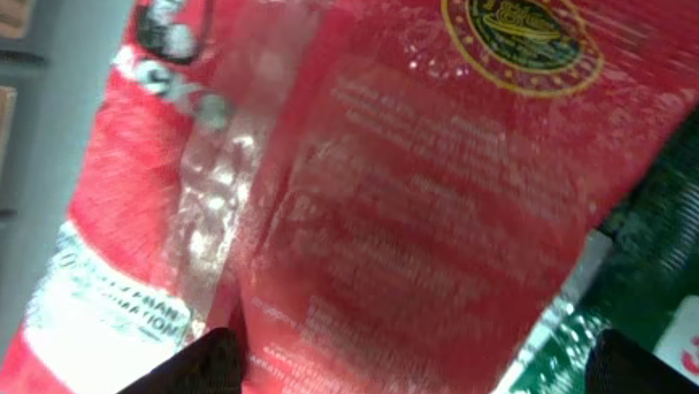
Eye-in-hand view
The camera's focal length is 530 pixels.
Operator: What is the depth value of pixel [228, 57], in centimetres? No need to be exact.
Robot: About 9 centimetres
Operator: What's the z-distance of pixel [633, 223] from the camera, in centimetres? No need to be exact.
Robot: About 10 centimetres
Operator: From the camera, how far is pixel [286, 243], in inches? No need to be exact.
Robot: About 3 inches
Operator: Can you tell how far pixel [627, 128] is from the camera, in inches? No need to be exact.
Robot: About 3 inches
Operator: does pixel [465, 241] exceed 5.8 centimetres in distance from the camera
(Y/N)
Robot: Y
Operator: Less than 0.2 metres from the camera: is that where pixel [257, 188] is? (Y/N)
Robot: Y
